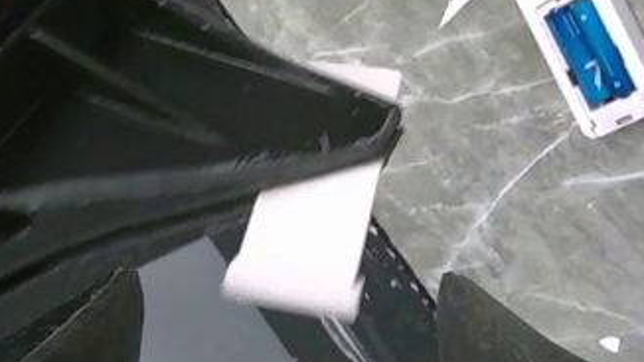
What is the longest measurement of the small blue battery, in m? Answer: Approximately 0.044 metres.
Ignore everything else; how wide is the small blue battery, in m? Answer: About 0.020 metres, judging by the image.
